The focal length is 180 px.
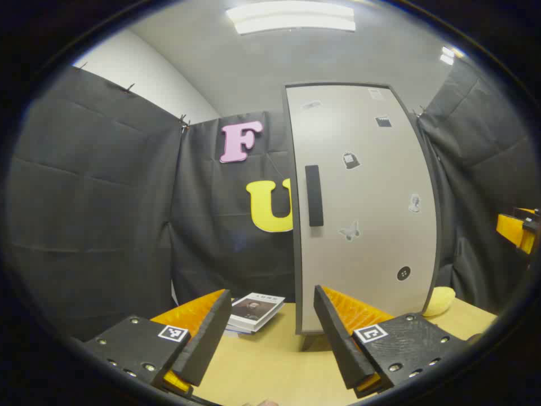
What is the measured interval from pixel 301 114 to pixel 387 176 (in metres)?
0.313

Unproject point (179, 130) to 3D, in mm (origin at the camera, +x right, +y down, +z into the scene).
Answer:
(-765, -693, 1266)

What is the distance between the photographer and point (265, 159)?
113.5 centimetres

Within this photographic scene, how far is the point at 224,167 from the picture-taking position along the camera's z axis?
116.4 cm

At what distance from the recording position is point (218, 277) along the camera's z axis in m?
1.036

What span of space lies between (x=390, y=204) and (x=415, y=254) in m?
0.160

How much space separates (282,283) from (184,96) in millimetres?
2645

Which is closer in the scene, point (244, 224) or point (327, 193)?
point (327, 193)

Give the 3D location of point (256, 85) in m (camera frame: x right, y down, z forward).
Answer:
(-0.208, -1.952, 2.110)

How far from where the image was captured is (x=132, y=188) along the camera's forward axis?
2.757 feet

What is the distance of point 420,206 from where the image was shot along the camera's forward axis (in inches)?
13.34

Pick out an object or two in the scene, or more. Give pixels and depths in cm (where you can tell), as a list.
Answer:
- wooden table [261, 366]
- tall grey cabinet [364, 208]: 37.9 cm
- black vertical handle [313, 195]: 39.1 cm

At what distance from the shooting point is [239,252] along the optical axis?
40.94 inches

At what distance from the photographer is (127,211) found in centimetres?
79.5

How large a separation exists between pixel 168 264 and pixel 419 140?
1.440 metres

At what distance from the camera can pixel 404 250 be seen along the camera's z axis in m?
0.331

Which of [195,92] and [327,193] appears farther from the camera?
[195,92]

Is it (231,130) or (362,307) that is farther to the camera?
(231,130)
